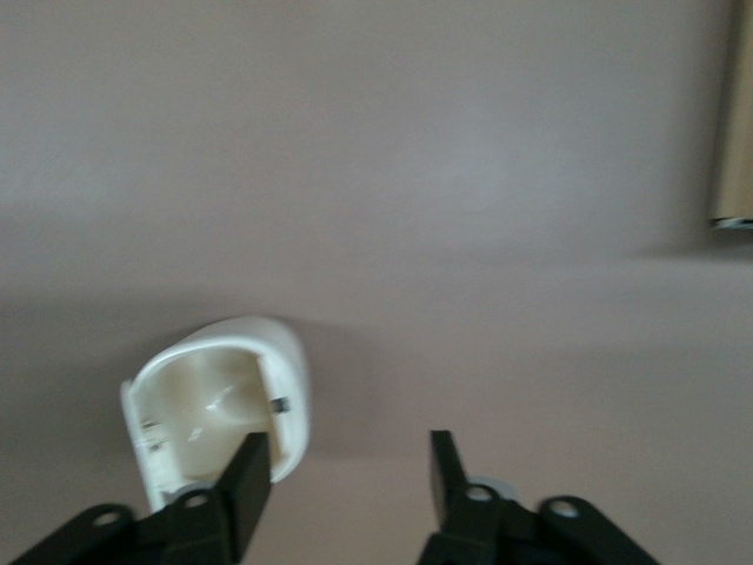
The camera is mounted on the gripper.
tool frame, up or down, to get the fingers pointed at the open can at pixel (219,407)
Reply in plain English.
For pointing at the open can at pixel (219,407), the required vertical shift in the gripper's own frame is down.

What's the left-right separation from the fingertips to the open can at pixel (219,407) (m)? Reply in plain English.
Taken left-right from the claw, the open can at pixel (219,407) is located 0.138 meters left.

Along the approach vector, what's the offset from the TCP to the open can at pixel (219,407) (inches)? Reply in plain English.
The axial distance from the jaws to the open can at pixel (219,407) is 9.6 inches.

